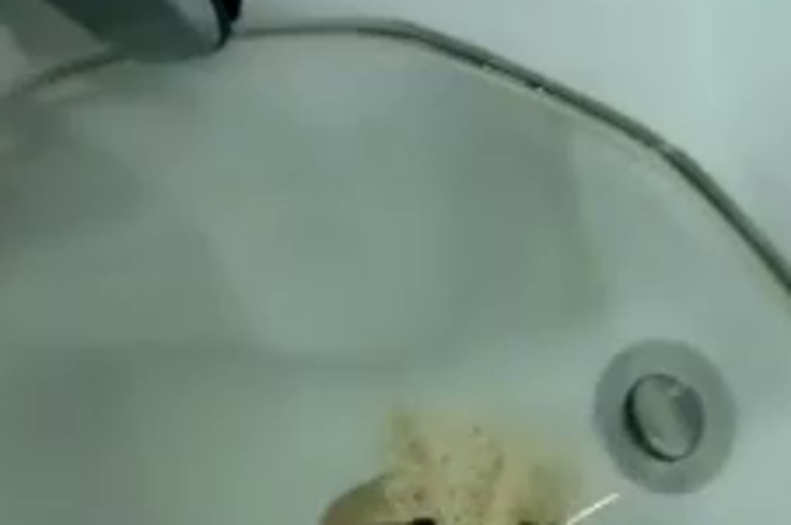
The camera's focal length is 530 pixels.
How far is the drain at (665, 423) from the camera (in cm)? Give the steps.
Physical span ≈ 5.7 cm
Edge pixels: (665, 344), (665, 491)
Apparent span = 491 - 344 = 147 px
Distance = focal length × physical span / apparent span = 530 × 5.7 / 147 = 20.6 cm
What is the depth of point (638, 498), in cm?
17.9
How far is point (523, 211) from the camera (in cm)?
20.1
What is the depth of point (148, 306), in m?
0.138
